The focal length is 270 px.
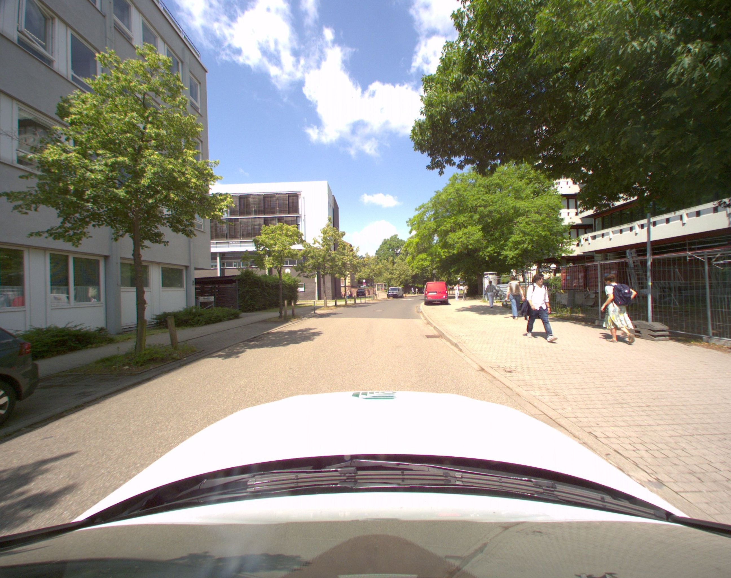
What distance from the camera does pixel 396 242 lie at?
77.1 metres

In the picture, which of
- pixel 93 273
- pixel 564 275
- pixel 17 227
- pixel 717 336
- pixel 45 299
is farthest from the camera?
pixel 564 275

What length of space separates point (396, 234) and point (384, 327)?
71.5 metres

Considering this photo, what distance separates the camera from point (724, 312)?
9.64 m

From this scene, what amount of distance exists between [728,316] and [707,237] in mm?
28053

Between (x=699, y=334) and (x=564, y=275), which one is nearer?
(x=699, y=334)

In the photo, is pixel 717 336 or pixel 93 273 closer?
pixel 717 336

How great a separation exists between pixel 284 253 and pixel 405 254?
65.9m

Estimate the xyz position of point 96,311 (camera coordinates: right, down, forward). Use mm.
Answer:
(-10455, 903, 10448)

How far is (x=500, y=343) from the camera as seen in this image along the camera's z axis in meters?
6.80

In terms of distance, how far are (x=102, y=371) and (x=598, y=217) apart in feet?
151

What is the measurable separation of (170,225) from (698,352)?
1234 cm

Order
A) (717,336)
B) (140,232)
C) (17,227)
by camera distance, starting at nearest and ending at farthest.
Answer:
(717,336)
(140,232)
(17,227)

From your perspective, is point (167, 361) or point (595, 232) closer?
point (167, 361)

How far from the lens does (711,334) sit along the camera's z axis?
239 inches

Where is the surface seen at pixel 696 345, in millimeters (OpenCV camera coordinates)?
(6826, 1203, 5723)

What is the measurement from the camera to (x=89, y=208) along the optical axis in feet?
20.2

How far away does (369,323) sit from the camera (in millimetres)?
12193

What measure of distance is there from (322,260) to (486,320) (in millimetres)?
14613

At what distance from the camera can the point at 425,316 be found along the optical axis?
43.9 feet

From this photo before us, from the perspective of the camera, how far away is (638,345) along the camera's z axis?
607 centimetres

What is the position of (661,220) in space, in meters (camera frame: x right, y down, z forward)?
(28.83, -6.56, 27.12)

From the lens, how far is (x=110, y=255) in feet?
35.5
